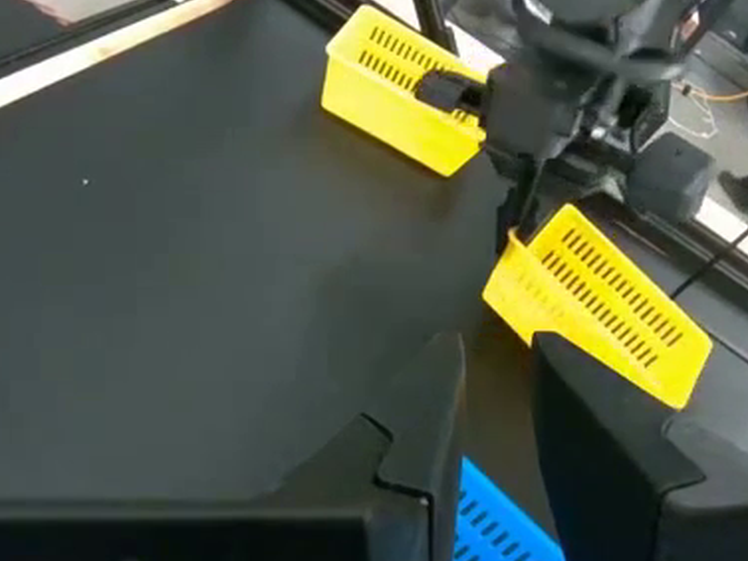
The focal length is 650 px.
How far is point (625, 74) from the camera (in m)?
0.333
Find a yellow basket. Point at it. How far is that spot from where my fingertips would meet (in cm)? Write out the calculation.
Where the fingertips would meet: at (516, 367), depth ≈ 10.9 cm
Yellow basket: at (570, 258), depth ≈ 49.4 cm
Ahead = object depth - fingertip depth = 49.4 - 10.9 = 38.5 cm
Right of the fingertips ≈ 7.8 cm
Down from the fingertips ≈ -1.8 cm
Distance = sqrt(ahead^2 + right^2 + down^2) = sqrt(38.5^2 + 7.8^2 + (-1.8)^2) = 39.3 cm
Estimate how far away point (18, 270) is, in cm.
32.9
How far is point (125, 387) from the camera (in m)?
0.316
